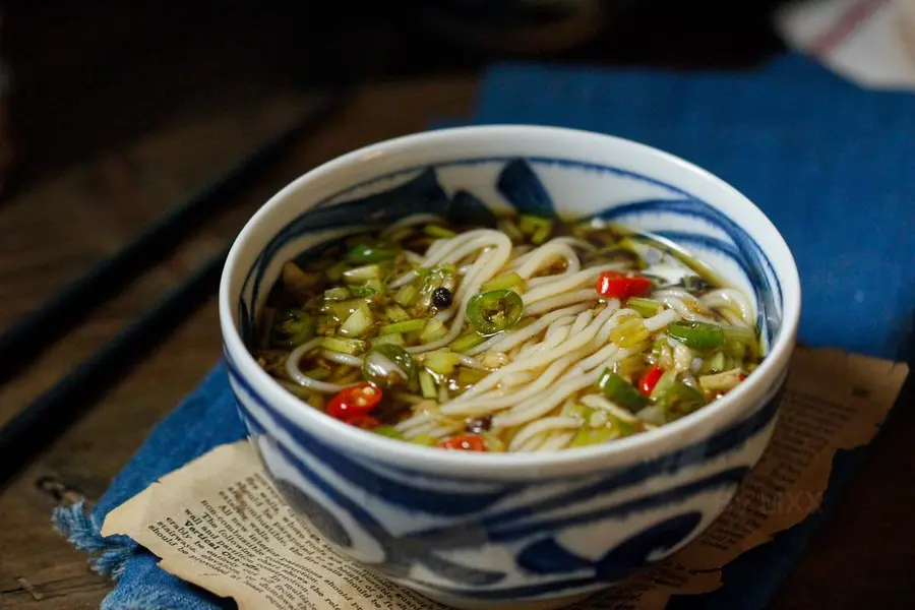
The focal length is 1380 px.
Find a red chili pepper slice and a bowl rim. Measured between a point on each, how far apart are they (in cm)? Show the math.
Red chili pepper slice: pixel (354, 402), depth ≈ 39.7 cm
Bowl rim: pixel (507, 462), depth ≈ 33.2 cm
Offset in the image plane ≈ 4.3 cm
Depth offset = 39.7 − 33.2 = 6.5 cm
Distance = √(offset in the image plane² + depth offset²) = √(4.3² + 6.5²) = 7.8 cm
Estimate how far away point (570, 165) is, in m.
0.470
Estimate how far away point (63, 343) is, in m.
0.531
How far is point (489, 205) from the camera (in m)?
0.487
